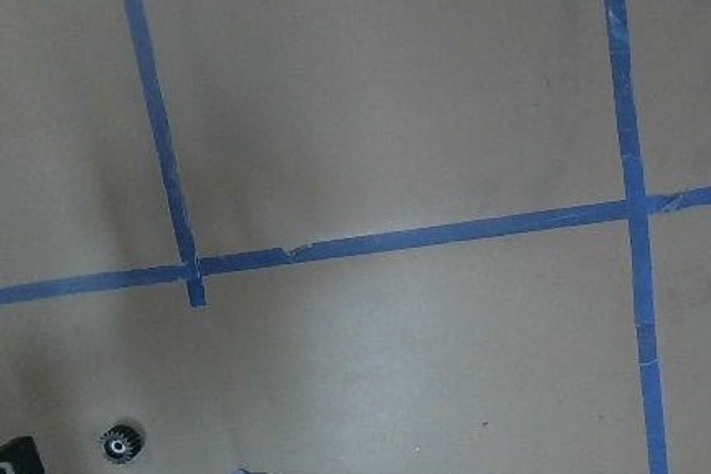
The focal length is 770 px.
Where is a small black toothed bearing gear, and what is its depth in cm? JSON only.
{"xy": [121, 443], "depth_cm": 45.5}
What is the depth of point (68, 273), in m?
0.44
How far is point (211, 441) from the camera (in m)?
0.46
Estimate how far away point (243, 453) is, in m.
0.46
